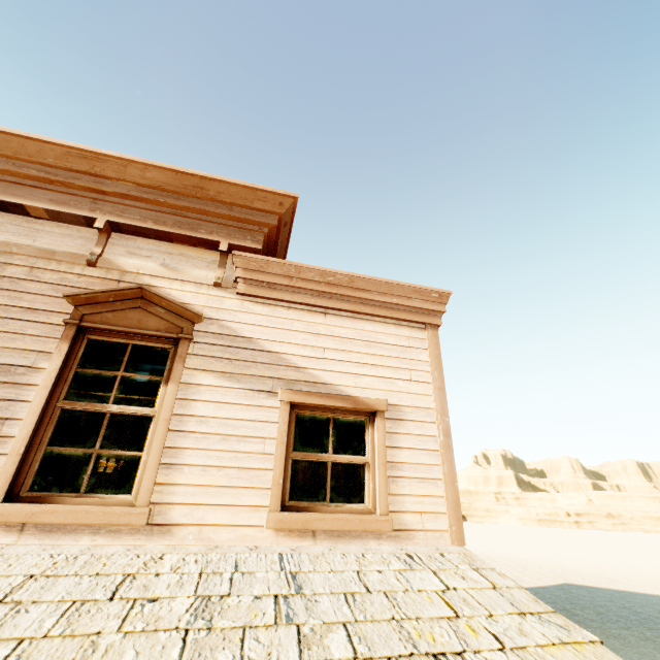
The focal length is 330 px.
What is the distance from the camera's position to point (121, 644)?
5.77 feet

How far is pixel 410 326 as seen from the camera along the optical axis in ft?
15.0

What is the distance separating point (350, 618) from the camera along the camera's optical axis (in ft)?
7.03

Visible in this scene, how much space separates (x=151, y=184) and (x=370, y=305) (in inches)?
123

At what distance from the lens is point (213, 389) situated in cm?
358

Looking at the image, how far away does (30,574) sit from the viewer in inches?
90.1

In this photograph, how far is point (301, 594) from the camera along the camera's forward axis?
235cm

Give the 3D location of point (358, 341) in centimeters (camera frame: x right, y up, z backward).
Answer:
(37, -15, -427)

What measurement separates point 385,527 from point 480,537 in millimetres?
57741

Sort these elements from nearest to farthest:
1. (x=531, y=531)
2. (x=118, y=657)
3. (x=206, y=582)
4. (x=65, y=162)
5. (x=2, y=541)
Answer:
(x=118, y=657) → (x=206, y=582) → (x=2, y=541) → (x=65, y=162) → (x=531, y=531)

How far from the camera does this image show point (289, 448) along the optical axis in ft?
11.6

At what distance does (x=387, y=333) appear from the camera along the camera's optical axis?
443cm

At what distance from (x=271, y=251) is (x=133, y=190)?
1.81 m

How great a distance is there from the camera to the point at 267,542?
10.1ft

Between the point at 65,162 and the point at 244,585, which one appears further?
the point at 65,162

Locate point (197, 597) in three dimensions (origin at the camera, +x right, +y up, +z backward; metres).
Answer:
(-0.89, -1.79, -2.21)

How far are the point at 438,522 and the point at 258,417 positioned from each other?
7.36 ft

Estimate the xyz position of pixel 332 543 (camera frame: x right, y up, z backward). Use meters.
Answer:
(0.03, -2.09, -3.22)

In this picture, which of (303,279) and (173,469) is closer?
(173,469)

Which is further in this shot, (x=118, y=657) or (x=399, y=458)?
(x=399, y=458)

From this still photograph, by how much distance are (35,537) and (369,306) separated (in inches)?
157

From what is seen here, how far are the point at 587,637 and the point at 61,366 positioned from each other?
4821mm

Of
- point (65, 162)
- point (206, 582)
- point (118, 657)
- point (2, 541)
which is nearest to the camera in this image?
point (118, 657)
